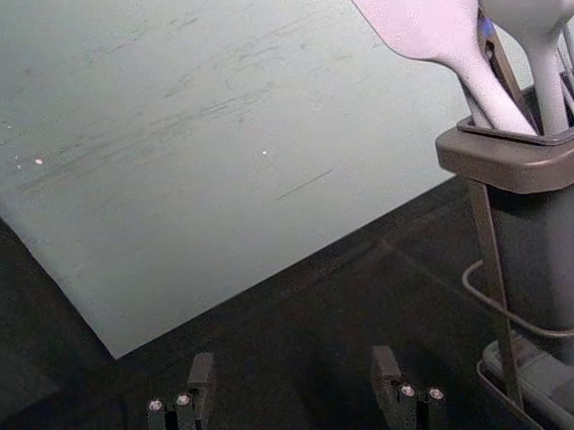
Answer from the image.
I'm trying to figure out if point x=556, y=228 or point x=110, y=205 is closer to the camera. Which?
I'd say point x=556, y=228.

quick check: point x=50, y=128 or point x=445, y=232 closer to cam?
Closer: point x=445, y=232

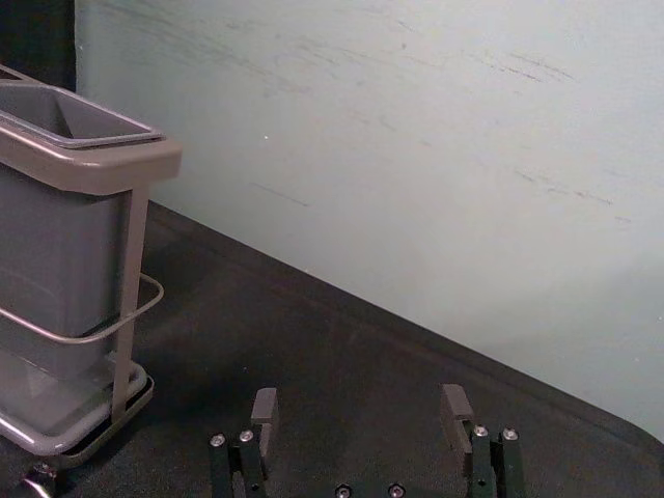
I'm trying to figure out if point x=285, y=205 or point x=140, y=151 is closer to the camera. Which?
I'd say point x=140, y=151.

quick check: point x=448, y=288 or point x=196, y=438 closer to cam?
Closer: point x=196, y=438

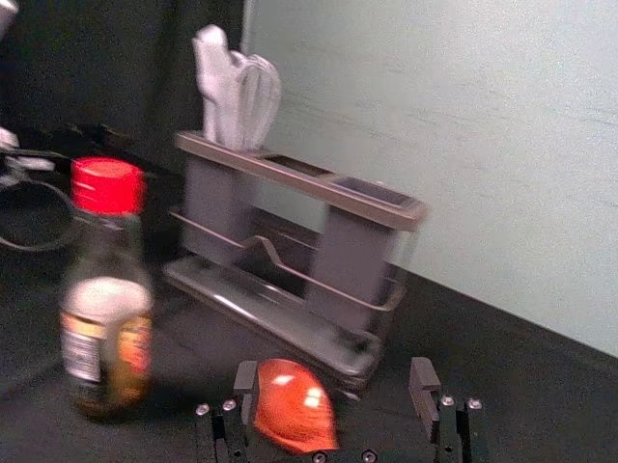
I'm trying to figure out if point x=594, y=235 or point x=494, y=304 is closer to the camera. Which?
I'd say point x=594, y=235.

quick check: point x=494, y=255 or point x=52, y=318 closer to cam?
Closer: point x=52, y=318

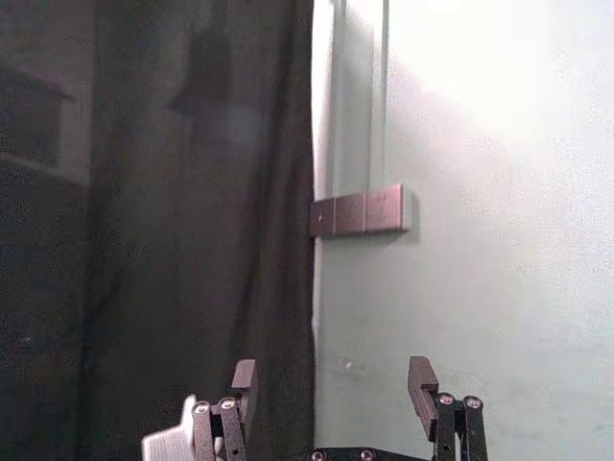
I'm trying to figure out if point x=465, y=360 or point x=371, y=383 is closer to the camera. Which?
I'd say point x=465, y=360.

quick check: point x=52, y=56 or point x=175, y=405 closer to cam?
Closer: point x=52, y=56

